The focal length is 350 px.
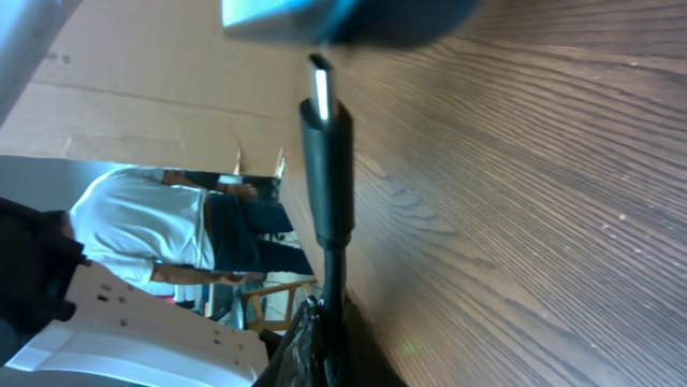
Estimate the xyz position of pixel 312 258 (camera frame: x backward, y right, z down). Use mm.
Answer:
(-665, -53, 127)

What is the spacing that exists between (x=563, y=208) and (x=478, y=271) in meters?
0.091

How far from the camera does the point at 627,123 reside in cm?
19.9

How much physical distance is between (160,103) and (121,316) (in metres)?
0.591

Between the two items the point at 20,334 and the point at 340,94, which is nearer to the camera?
the point at 20,334

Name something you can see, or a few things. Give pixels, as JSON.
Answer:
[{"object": "connector", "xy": [325, 151]}]

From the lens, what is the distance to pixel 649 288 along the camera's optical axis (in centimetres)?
18.7

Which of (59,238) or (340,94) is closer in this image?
(59,238)

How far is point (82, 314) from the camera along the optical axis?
22.7cm

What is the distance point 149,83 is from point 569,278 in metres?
0.769

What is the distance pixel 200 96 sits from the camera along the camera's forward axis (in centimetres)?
74.6

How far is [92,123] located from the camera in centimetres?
69.7

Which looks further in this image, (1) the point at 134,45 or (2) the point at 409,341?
(1) the point at 134,45

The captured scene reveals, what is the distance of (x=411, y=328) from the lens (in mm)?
375

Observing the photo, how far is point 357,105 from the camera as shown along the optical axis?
0.519 meters

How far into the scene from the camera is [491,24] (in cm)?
29.4

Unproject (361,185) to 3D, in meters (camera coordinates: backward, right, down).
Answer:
(-0.497, 0.029, -0.009)

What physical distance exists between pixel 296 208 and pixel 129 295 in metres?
0.510
